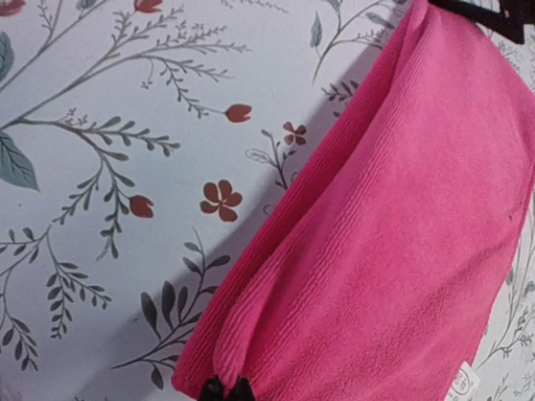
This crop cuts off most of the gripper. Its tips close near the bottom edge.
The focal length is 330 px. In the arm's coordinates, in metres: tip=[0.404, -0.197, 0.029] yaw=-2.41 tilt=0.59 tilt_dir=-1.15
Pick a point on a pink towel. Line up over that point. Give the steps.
Pink towel: at (350, 312)
Spot straight below the gripper: (212, 365)
Gap right in the picture: about 0.052 m
Gap up in the picture: about 0.021 m
Picture right, in the arm's axes = (cos(yaw), sin(yaw)) = (cos(-2.41), sin(-2.41)) = (-0.744, -0.668)
Picture up, in the arm's axes = (-sin(yaw), cos(yaw)) = (0.668, -0.744)
Move = gap right * picture right + gap up * picture up = 0.052 * (-0.744, -0.668) + 0.021 * (0.668, -0.744) = (-0.025, -0.050) m
Goal = tip + move = (0.404, -0.197) + (-0.025, -0.050) = (0.379, -0.247) m
Distance to move = sqrt((-0.025)^2 + (-0.050)^2) = 0.056 m
Lined up before moving (within 0.02 m)? 0.056 >= 0.02, so no
